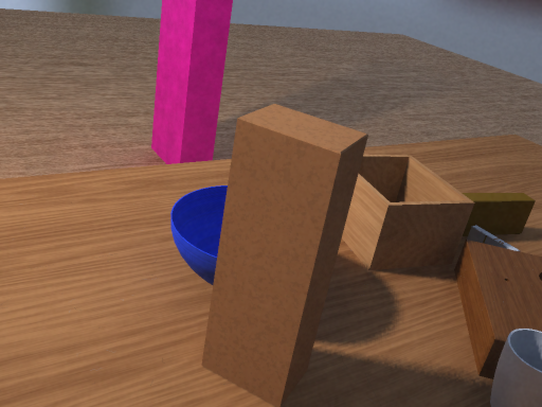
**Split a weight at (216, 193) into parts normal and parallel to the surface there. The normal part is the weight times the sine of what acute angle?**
9 deg.

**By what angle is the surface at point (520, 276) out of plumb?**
90 deg.

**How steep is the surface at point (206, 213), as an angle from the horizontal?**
61 deg.

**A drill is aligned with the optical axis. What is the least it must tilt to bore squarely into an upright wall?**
27 deg.

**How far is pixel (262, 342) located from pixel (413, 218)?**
241mm.

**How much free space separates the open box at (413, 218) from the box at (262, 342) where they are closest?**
168mm.

